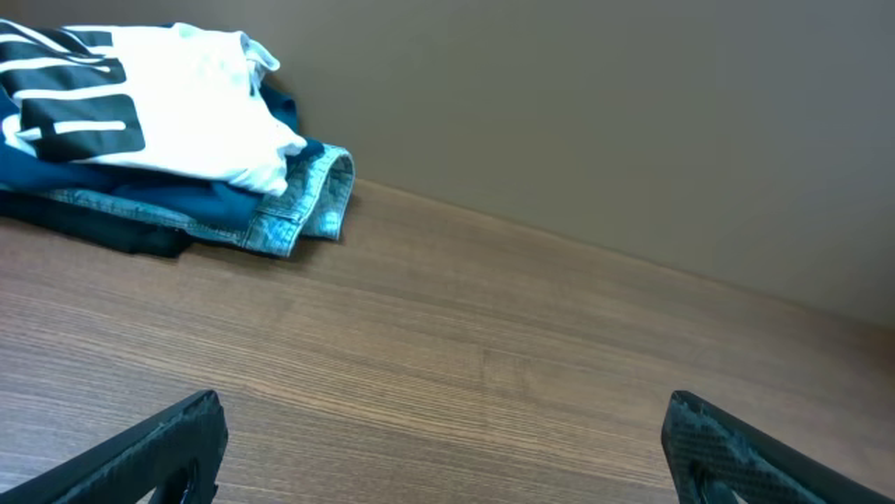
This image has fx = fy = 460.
Measured sideways from the fingers, the position of the T-shirt at column 134, row 97 is 24.8 cm to the left.
Horizontally, the blue garment at column 218, row 203 is offset from the gripper to the left.
In the wrist view, the vertical jog that puts the tool tip in line with the T-shirt at column 134, row 97 is 2.6 cm up.
